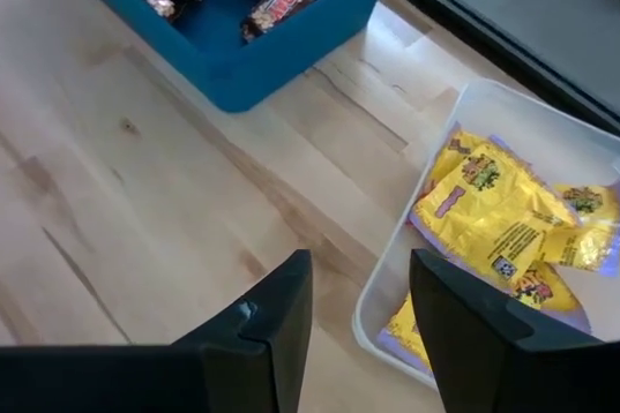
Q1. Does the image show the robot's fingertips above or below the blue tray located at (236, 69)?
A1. below

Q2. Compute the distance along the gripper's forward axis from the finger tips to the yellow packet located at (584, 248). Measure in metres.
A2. 0.098 metres

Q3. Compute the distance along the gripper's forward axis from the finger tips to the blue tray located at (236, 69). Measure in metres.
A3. 0.163 metres

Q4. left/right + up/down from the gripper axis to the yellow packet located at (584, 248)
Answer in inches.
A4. right: 5.2 inches, then down: 1.7 inches

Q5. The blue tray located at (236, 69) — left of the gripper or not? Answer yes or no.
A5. yes

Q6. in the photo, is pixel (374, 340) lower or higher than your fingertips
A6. lower

